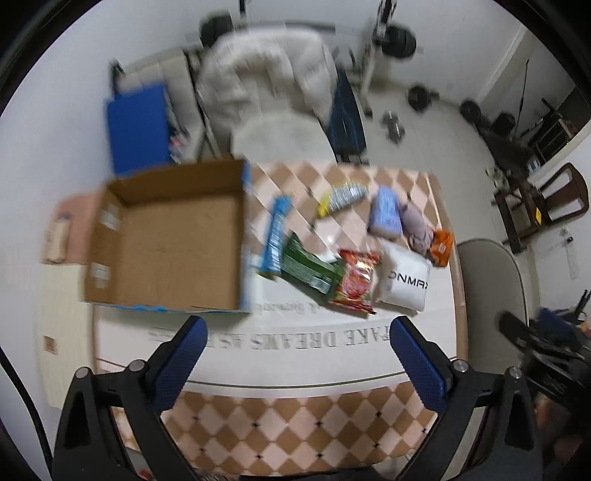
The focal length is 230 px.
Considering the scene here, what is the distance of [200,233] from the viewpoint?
423 mm

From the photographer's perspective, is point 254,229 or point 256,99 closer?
point 254,229

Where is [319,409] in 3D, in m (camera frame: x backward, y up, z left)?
(-0.341, -0.293, -0.040)

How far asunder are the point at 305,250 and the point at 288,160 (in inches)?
22.82

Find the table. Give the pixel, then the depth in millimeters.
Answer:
(280, 436), 319 millimeters

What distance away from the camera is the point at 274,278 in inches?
16.18

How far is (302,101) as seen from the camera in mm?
869

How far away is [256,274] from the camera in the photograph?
411mm

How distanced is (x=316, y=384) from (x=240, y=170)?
0.411 meters

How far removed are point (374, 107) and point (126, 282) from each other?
6.769ft

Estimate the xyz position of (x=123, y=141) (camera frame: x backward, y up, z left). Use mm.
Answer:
(-678, 472, 759)

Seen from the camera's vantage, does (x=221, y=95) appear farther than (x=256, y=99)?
No

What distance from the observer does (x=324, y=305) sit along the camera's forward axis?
0.401 metres

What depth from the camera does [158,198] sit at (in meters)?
0.427

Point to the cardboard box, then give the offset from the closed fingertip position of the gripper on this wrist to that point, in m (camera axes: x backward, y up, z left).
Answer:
[174,245], offset (-0.283, 0.045, 0.253)

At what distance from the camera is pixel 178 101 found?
0.760 meters

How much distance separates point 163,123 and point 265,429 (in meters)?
1.075

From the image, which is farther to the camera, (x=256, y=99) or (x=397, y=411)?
(x=256, y=99)

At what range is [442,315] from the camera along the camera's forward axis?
40.0cm
